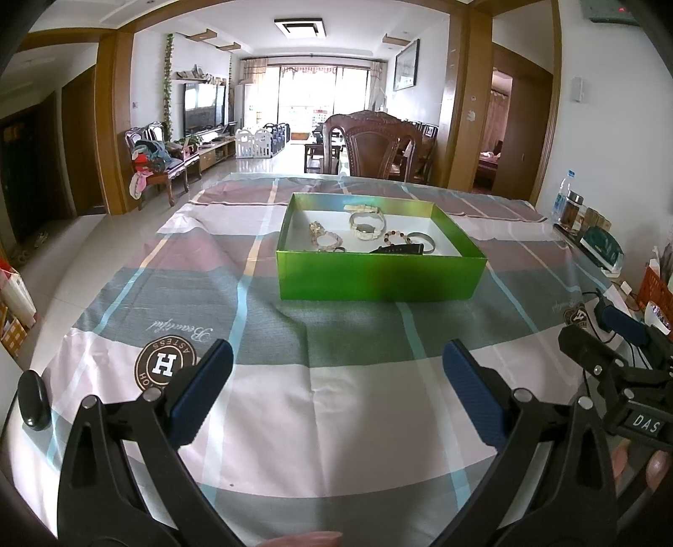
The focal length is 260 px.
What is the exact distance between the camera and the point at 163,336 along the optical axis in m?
0.248

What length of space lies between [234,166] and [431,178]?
321.8 centimetres

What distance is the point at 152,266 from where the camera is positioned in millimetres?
352

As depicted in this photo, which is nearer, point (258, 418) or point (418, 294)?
point (258, 418)

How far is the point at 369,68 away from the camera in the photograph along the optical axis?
458.3 centimetres

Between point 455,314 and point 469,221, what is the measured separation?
0.363 metres

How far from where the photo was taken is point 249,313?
296 millimetres

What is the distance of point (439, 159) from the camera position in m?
2.266

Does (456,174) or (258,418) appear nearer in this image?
(258,418)

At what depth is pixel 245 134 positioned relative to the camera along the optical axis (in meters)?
4.236

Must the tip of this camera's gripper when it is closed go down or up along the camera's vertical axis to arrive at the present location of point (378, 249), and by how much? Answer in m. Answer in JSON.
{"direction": "up", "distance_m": 0.063}

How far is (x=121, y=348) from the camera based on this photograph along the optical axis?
218 mm

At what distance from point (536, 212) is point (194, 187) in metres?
3.604

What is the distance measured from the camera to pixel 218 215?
0.517 m

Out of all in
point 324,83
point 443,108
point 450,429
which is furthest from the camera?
point 324,83

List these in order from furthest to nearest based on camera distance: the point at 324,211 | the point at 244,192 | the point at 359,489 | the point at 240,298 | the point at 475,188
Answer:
the point at 475,188 > the point at 244,192 > the point at 324,211 > the point at 240,298 > the point at 359,489

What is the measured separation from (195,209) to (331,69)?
5900 mm

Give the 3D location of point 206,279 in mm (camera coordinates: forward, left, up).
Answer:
(341, 189, -18)

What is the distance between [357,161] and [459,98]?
5.263 feet

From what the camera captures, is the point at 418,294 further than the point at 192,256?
No

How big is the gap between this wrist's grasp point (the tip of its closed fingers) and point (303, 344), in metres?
0.150

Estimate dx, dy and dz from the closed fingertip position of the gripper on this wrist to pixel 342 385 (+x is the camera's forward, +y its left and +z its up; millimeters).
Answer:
(101, -6, -80)

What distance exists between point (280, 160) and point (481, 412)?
4.825m

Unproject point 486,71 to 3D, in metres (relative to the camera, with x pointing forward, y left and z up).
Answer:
(1.540, -1.351, 1.769)

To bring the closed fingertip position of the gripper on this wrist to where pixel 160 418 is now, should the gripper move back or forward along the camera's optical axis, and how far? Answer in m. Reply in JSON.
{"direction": "back", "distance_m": 0.082}

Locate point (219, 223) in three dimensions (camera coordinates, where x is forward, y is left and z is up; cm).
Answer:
(48.8, 24.1, 8.9)

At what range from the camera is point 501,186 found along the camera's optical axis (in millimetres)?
2831
